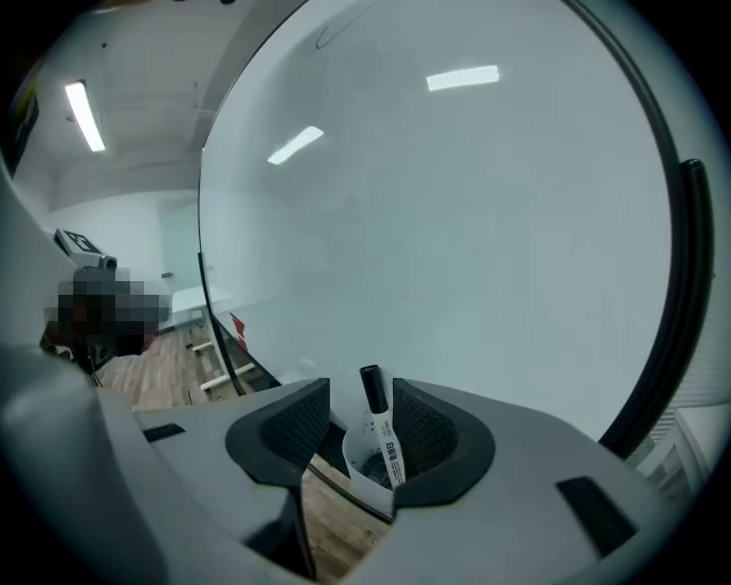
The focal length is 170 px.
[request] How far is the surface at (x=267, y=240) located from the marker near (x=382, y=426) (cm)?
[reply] 25.2 cm
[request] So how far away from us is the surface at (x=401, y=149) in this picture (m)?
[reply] 0.094 m
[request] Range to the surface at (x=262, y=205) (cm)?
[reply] 20.7 cm
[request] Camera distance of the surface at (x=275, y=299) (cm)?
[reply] 22.6 cm
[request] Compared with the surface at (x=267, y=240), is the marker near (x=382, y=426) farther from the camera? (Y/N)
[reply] N
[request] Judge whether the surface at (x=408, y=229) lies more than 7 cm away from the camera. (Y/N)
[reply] Y
